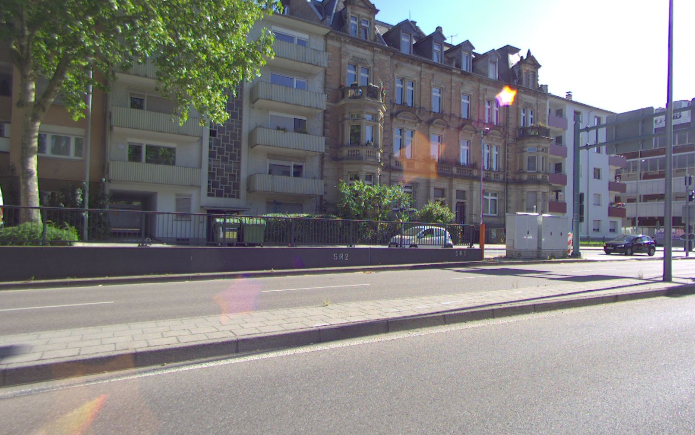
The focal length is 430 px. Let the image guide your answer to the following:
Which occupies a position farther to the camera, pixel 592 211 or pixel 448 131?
pixel 592 211

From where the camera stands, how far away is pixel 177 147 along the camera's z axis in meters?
25.2

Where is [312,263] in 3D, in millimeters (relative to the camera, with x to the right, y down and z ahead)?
(-1240, 1564, 14982)

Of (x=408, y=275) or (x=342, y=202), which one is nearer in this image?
(x=408, y=275)

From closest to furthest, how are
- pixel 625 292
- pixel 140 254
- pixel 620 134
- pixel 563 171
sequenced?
pixel 625 292, pixel 140 254, pixel 620 134, pixel 563 171

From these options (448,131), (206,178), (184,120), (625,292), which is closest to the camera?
(625,292)

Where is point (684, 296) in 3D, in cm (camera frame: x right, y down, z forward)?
(695, 156, 873)

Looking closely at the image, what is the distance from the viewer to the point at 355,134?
1401 inches

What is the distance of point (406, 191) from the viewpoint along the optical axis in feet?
96.6

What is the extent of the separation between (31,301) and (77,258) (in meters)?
3.68

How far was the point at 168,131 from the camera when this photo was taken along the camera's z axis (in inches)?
940

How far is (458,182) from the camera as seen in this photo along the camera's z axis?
36531 mm

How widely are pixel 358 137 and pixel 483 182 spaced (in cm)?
1215

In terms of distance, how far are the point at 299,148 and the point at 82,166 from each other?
12.4 meters

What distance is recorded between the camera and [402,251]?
56.0ft

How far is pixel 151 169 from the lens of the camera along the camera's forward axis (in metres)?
23.3

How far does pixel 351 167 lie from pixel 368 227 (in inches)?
167

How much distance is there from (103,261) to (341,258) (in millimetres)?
7584

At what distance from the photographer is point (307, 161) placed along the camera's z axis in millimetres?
29359

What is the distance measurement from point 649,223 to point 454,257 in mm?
60730

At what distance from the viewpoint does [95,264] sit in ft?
38.6

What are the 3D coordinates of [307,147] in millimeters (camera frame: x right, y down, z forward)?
(-2652, -4390, 27927)

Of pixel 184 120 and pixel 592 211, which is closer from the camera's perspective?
pixel 184 120
